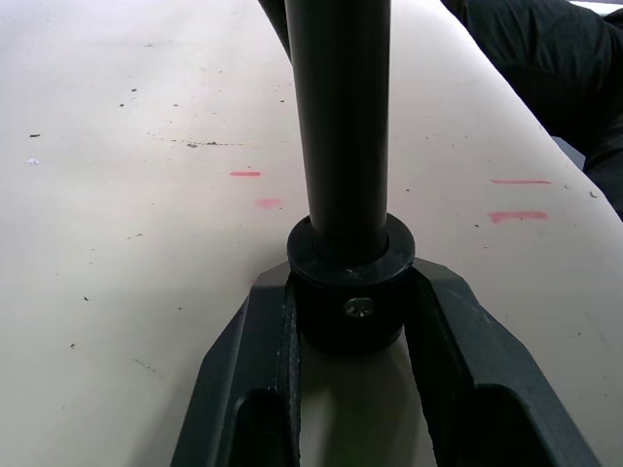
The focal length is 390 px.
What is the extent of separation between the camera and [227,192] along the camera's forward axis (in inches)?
5.22

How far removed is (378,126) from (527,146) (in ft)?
0.414

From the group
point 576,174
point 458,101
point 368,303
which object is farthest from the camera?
point 458,101

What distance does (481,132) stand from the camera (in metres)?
0.167

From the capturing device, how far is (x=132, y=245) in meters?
0.115

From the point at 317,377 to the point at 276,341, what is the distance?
32mm

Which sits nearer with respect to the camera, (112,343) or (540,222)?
(112,343)

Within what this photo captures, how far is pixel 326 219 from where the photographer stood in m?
0.075

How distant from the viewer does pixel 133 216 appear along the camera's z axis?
4.87 inches

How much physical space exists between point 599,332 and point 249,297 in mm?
90

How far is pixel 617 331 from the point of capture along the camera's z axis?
0.097 m

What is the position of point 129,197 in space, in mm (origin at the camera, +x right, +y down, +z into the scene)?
(-62, -13, 130)

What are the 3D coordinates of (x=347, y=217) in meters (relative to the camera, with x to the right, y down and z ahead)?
(0.007, -0.003, 0.073)

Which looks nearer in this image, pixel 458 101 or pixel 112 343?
pixel 112 343

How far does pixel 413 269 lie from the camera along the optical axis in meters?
0.081

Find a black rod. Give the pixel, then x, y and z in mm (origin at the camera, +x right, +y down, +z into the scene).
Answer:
[341, 118], at (5, -19, 62)

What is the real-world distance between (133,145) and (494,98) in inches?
6.72

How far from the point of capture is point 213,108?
17.4 centimetres
